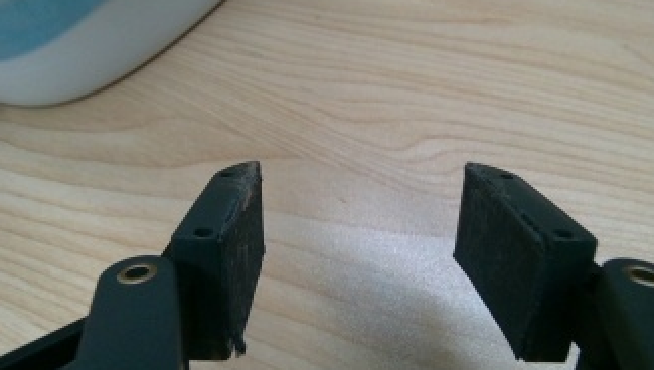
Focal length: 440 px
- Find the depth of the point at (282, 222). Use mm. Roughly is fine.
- 144 mm
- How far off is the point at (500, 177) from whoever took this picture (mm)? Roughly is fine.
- 93 mm
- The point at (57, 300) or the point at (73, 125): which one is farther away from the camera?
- the point at (73, 125)
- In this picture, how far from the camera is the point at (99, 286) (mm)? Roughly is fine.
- 64 mm
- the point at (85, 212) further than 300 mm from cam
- no
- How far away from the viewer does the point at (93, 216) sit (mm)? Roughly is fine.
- 151 mm
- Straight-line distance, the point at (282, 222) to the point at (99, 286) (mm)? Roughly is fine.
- 82 mm
